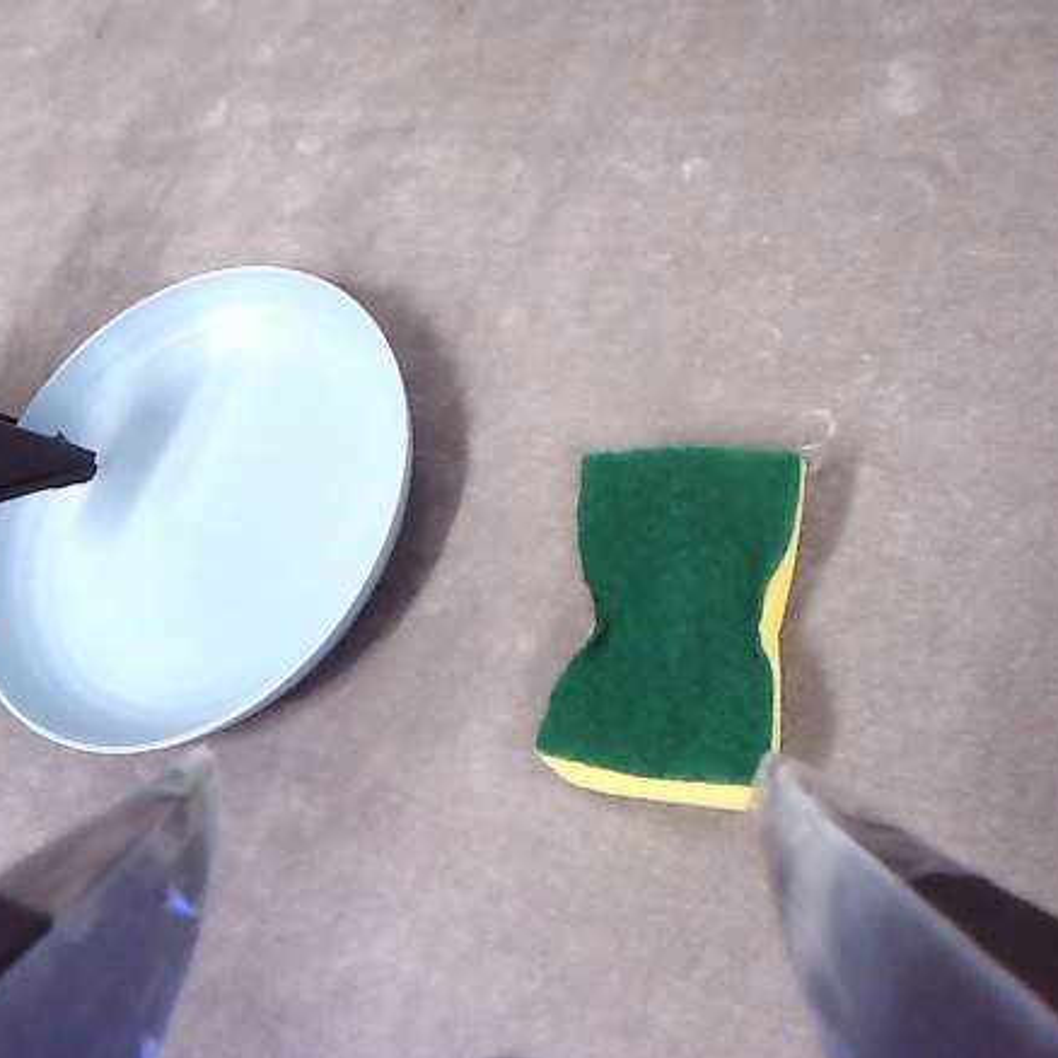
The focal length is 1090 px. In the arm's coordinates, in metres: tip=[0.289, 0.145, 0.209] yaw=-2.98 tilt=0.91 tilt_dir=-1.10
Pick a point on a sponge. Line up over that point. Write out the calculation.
Sponge: pixel (682, 619)
Going straight down, the gripper lands at: (747, 990)
Offset right in the picture ≈ -0.002 m
Offset up in the picture ≈ 0.093 m
Picture right, in the arm's axes = (cos(yaw), sin(yaw)) = (cos(-2.98), sin(-2.98)) = (-0.987, -0.161)
Picture up, in the arm's axes = (-sin(yaw), cos(yaw)) = (0.161, -0.987)
Move = offset right · picture right + offset up · picture up = -0.002 · (-0.987, -0.161) + 0.093 · (0.161, -0.987) = (0.017, -0.091) m
Target = tip + move = (0.289, 0.145) + (0.017, -0.091) = (0.306, 0.054) m
Length of the move = √(0.017² + (-0.091)²) = 0.093 m
Lined up to begin with (within 0.02 m)? 0.093 ≥ 0.02, so no
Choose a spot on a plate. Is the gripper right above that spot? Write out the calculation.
Plate: pixel (221, 520)
Going straight down, the gripper lands at: (747, 990)
Offset right in the picture ≈ -0.184 m
Offset up in the picture ≈ 0.177 m
Picture right, in the arm's axes = (cos(yaw), sin(yaw)) = (cos(-2.98), sin(-2.98)) = (-0.987, -0.161)
Picture up, in the arm's axes = (-sin(yaw), cos(yaw)) = (0.161, -0.987)
Move = offset right · picture right + offset up · picture up = -0.184 · (-0.987, -0.161) + 0.177 · (0.161, -0.987) = (0.210, -0.145) m
Target = tip + move = (0.289, 0.145) + (0.210, -0.145) = (0.499, 0.000) m
Length of the move = √(0.210² + (-0.145)²) = 0.255 m
Lined up (within 0.02 m)? 0.255 ≥ 0.02, so no
